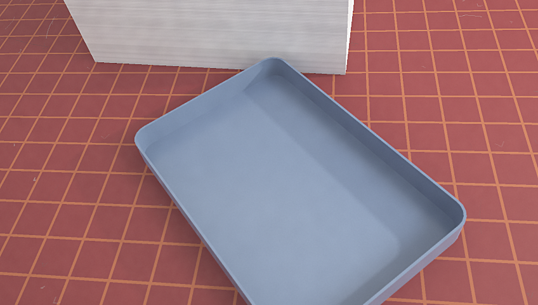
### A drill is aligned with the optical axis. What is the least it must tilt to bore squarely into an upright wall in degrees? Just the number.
51

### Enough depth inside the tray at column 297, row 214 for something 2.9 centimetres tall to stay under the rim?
no

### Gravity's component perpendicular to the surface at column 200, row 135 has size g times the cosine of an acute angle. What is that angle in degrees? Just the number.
0

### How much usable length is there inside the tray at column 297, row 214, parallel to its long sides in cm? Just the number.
18.3

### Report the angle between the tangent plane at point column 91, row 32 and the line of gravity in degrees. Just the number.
0

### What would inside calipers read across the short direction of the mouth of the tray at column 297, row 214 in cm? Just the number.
12.4

